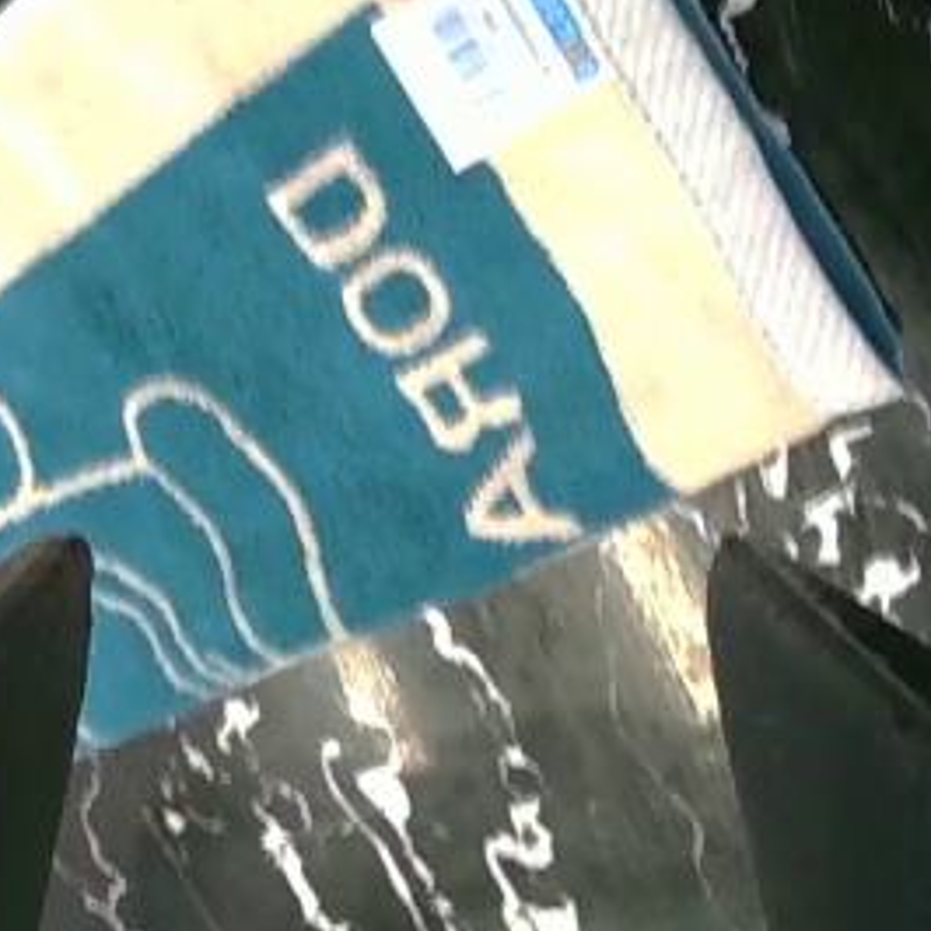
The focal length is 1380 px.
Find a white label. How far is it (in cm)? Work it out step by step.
Location: (488, 50)
Opposite edges: (411, 100), (571, 1)
Span in the image = √((571 - 411)² + (100 - 1)²) = 188 px
Real span ≈ 3.9 cm
Distance from the camera = focal length · real span / span in the image = 1380 · 3.9 / 188 = 28.6 cm
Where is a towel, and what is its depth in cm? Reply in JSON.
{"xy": [348, 243], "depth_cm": 31.0}
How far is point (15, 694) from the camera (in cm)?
12.1
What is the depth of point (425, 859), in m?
0.40
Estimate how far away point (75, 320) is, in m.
0.35
